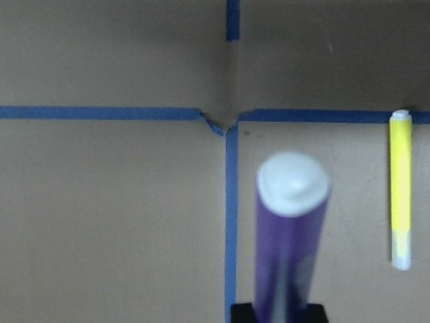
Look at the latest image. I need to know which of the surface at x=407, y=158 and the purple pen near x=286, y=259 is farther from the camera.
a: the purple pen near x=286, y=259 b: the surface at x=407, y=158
b
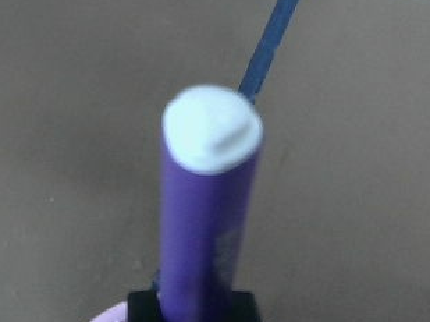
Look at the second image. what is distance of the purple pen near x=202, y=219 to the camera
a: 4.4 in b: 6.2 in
a
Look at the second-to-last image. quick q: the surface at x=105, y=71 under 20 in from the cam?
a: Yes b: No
a
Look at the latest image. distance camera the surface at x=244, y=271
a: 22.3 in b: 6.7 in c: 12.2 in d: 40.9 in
c
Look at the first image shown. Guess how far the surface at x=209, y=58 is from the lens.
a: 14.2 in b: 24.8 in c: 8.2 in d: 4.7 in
a
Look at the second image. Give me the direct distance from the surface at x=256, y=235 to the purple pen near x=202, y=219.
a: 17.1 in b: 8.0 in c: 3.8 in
b
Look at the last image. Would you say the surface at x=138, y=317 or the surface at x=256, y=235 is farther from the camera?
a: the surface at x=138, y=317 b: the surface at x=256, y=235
b
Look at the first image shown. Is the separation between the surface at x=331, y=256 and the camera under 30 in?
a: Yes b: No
a
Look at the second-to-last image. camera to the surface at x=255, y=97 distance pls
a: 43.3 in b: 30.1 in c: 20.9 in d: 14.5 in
d
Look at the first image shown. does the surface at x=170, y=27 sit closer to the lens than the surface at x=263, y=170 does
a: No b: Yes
a
